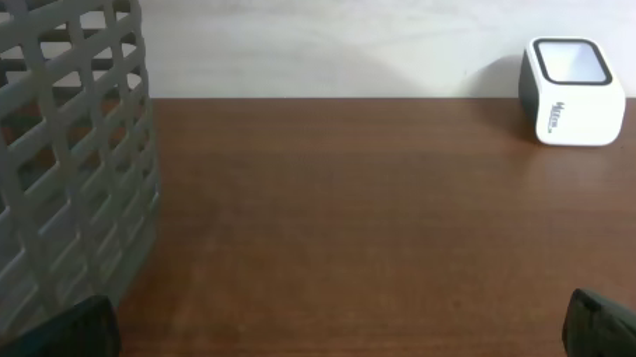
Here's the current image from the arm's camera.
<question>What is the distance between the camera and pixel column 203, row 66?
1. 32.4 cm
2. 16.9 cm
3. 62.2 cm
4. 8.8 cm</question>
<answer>3. 62.2 cm</answer>
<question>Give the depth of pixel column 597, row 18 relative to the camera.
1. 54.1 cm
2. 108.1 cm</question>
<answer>1. 54.1 cm</answer>
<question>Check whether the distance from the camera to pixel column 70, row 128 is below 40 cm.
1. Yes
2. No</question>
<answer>1. Yes</answer>
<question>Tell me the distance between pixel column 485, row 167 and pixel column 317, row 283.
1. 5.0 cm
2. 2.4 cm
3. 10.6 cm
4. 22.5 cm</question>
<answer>4. 22.5 cm</answer>
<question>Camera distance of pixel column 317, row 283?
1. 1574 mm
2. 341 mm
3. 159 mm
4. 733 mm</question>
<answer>2. 341 mm</answer>
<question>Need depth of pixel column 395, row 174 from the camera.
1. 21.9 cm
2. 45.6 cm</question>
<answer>2. 45.6 cm</answer>
